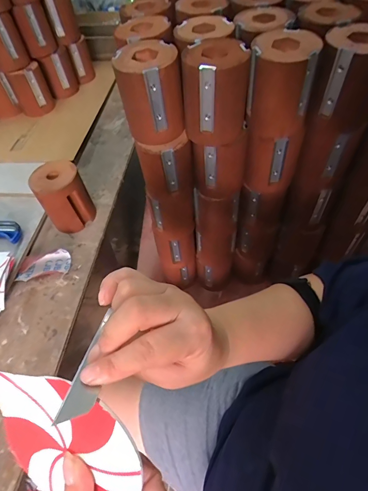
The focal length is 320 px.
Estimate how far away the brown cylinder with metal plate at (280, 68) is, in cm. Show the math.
Endpoints: (280, 29), (272, 135)
Physical size ≈ 13.7 cm
Size in pixels = √((280 - 272)² + (135 - 29)²) = 106 px
Distance from the camera = focal length · physical size / size in pixels = 320 · 13.7 / 106 = 41.4 cm
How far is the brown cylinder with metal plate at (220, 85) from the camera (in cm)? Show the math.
Endpoints: (216, 38), (216, 146)
Physical size ≈ 13.8 cm
Size in pixels = 146 - 38 = 108 px
Distance from the camera = focal length · physical size / size in pixels = 320 · 13.8 / 108 = 40.9 cm
